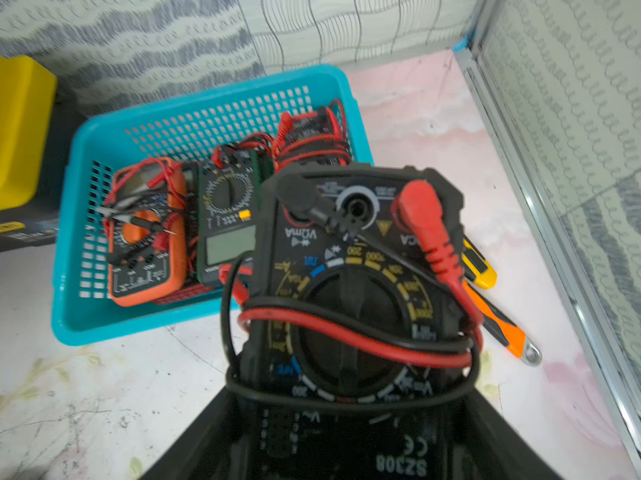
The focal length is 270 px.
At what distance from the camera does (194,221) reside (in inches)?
14.64

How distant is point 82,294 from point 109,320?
0.127 ft

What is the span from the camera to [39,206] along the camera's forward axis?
324 mm

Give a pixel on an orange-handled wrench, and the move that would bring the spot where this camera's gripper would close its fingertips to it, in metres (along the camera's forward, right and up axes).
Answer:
(502, 328), offset (0.216, 0.213, -0.051)

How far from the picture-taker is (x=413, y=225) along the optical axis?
0.236ft

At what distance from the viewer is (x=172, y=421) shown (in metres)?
0.352

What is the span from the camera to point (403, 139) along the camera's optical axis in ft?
1.370

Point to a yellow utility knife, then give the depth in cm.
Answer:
(478,266), 33.0 cm

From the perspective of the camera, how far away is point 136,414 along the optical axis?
36.1cm

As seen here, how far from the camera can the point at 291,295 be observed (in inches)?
3.03

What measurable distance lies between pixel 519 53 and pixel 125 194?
1.992 feet

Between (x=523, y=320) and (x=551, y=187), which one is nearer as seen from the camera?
(x=523, y=320)

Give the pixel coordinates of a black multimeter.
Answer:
[359,282]

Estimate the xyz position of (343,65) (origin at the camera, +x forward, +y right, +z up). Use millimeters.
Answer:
(498, 45, 305)

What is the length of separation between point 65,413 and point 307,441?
470mm

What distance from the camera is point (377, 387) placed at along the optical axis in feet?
0.230

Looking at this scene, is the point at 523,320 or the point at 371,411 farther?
the point at 523,320

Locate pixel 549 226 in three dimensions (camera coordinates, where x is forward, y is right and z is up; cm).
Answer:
(36.9, 33.7, 1.9)

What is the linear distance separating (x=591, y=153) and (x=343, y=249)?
1.428 ft

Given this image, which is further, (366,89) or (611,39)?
(366,89)
